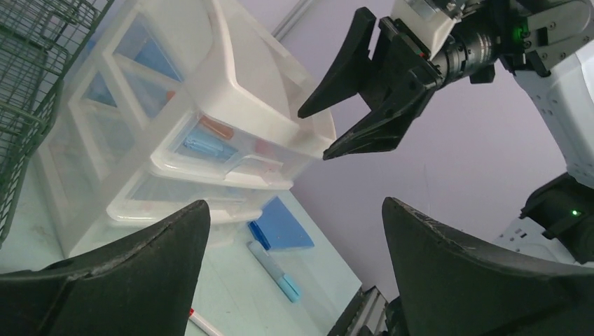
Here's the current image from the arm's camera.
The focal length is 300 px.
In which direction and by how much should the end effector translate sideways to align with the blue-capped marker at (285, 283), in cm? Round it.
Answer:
Maybe 2 centimeters left.
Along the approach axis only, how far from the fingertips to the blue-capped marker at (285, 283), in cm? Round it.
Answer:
Roughly 9 centimeters ahead of the tips.
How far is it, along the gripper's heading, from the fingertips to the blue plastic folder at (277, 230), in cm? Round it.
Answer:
Still 19 centimeters.
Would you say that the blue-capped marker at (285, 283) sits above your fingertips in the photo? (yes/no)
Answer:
No.
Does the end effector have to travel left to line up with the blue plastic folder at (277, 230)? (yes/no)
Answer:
Yes
